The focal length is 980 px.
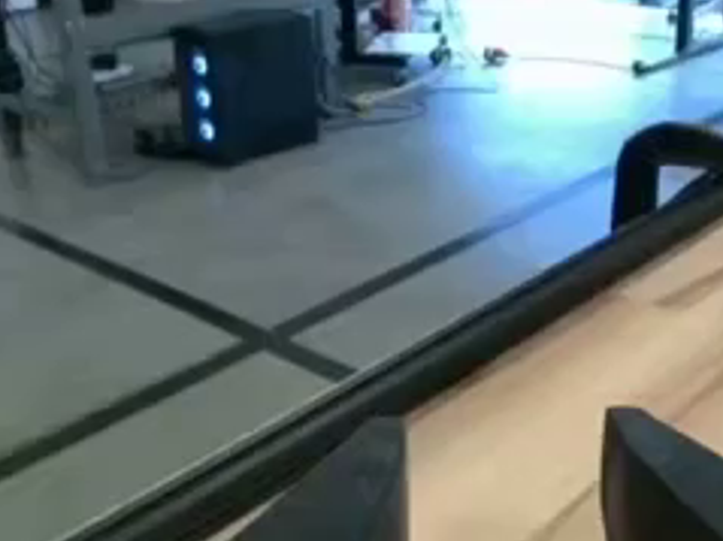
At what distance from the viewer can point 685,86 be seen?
414.7 cm

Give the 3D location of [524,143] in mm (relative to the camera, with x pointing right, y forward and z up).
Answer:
(624, 3712, 482)

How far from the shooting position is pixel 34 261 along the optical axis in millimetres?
2874

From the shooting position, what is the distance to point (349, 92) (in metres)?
4.31

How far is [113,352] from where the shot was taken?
2.35 m

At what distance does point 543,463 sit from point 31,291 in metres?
2.47

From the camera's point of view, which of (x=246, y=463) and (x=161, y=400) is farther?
(x=161, y=400)

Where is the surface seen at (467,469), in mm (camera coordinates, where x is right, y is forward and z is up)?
(45, 415, -85)

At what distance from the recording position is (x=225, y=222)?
3115 millimetres

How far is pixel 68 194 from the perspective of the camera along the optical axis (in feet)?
11.15

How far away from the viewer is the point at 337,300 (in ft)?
8.32

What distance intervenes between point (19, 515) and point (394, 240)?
4.660 feet

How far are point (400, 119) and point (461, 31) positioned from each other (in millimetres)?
1248

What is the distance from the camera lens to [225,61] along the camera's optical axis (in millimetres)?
3467

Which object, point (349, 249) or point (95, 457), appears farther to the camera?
point (349, 249)

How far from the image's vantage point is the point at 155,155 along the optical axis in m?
3.79

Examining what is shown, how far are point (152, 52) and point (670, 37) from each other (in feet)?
8.62

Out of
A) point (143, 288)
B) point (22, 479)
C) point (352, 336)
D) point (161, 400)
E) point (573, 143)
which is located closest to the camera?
point (22, 479)

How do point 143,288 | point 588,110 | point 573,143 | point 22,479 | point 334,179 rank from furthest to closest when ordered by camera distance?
point 588,110
point 573,143
point 334,179
point 143,288
point 22,479

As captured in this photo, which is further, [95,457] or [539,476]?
[95,457]

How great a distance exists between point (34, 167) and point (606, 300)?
11.303 ft

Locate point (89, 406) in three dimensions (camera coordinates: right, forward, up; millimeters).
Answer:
(-577, 2114, -291)

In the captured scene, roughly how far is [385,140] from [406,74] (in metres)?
0.88
